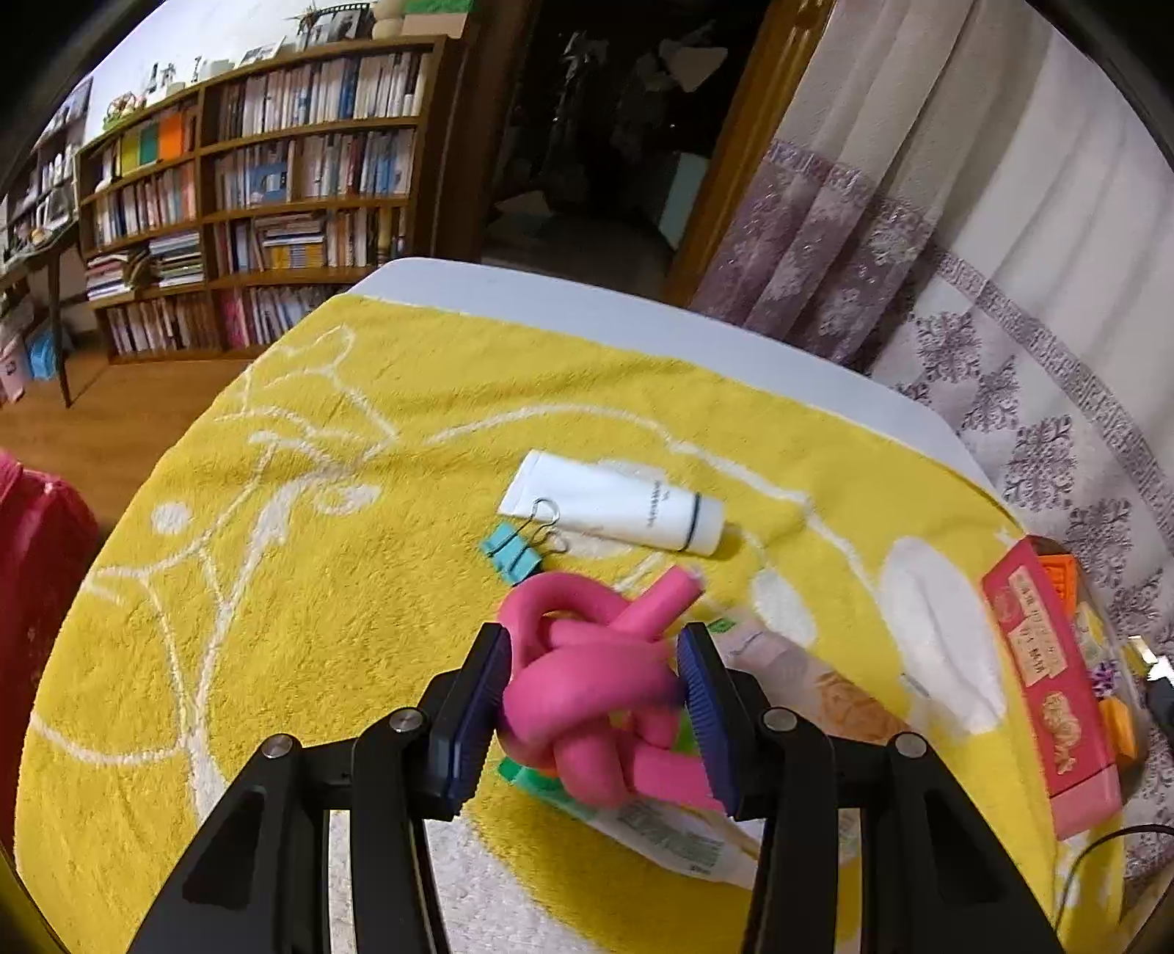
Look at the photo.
Q: Which side of the white tube near x=616, y=509, right or left from the camera's view, can a gripper come in from sideways with no risk of bumping the flat peach packet near x=815, y=682?
A: left
Q: In the camera's view, which way would the teal binder clip near x=513, y=551 need to slide to line up with the flat peach packet near x=815, y=682: left or right?
A: right
Q: Should the photographer's focus distance for the pink knotted foam toy near x=587, y=696 be set farther or nearer compared with that for the flat peach packet near x=815, y=682?
A: nearer
Q: In image coordinates where y increases downward, which object has the smaller y value: the teal binder clip near x=513, y=551 or the green-capped tube near x=660, y=821?
A: the teal binder clip
